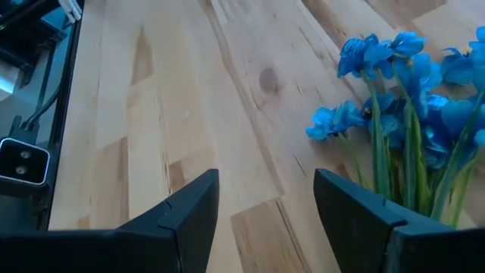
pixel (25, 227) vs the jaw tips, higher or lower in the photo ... Lower
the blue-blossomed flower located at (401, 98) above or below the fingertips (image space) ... Above
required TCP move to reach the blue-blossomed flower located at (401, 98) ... Right by 8.2 centimetres, then up by 2.6 centimetres, then forward by 5.0 centimetres
